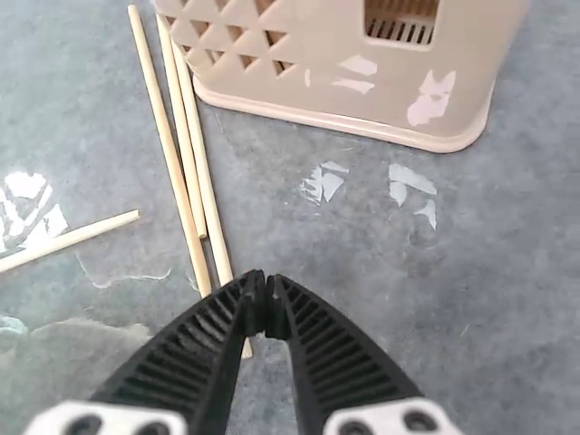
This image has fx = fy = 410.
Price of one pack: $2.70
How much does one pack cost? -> One pack costs $2.70.
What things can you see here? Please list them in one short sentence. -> I can see thin wooden sticks, a beige plastic basket with openings, and a black gripper over a grey surface.
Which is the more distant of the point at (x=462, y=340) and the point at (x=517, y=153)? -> The point at (x=517, y=153)
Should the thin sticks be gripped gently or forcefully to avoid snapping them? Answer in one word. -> Gently
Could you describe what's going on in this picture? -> A black ribbed gripper reaches over a grey, mottled surface where several thin, pale wooden sticks are lying. A beige plastic container with cut-out openings stands at the top of the view. Bright patches of reflected light show on the surface and on the container.
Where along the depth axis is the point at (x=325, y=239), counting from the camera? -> 0.178 metres
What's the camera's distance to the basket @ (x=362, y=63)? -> 0.153 metres
